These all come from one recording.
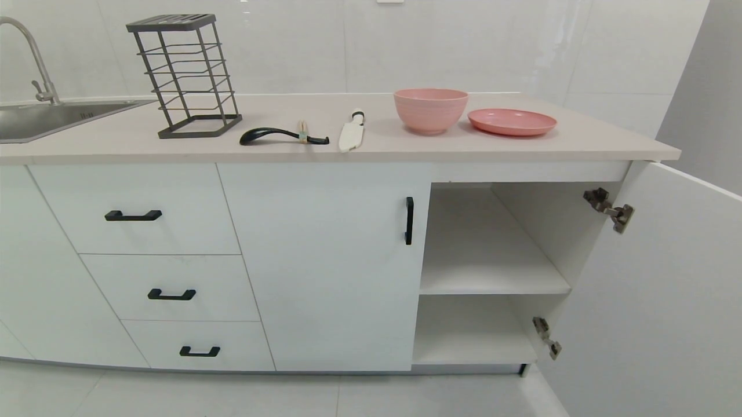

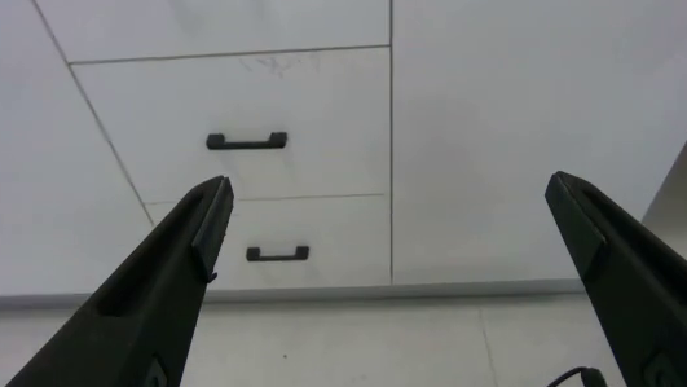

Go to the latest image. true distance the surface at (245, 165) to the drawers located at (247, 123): 65 millimetres
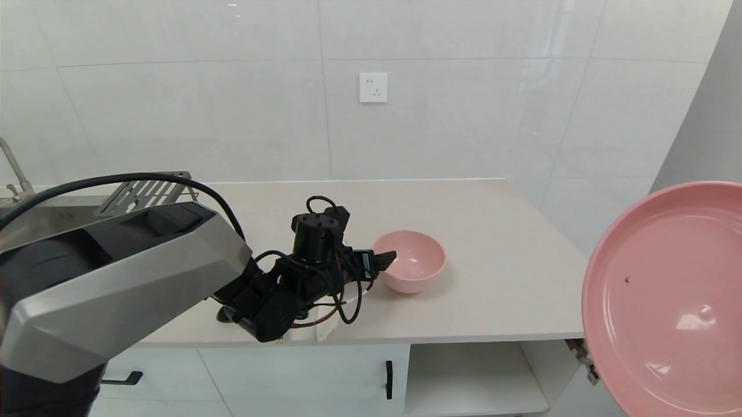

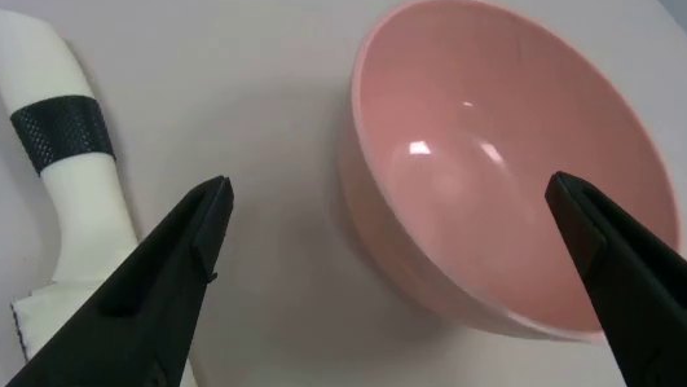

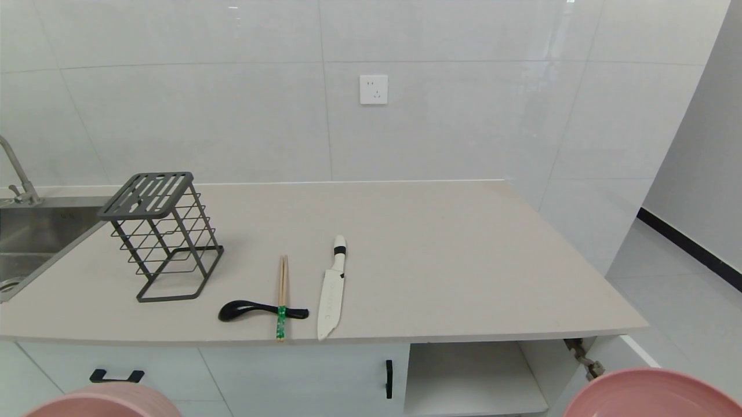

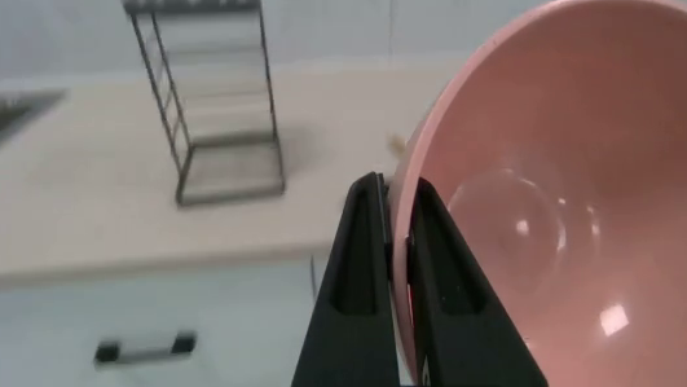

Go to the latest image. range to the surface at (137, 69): 875 millimetres
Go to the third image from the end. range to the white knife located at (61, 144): 164 millimetres
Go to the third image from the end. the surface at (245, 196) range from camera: 197 millimetres
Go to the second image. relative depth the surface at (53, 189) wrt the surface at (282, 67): 135 millimetres
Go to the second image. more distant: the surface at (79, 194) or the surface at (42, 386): the surface at (79, 194)
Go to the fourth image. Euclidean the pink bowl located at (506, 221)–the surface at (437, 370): 81 millimetres
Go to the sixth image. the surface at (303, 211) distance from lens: 437 millimetres
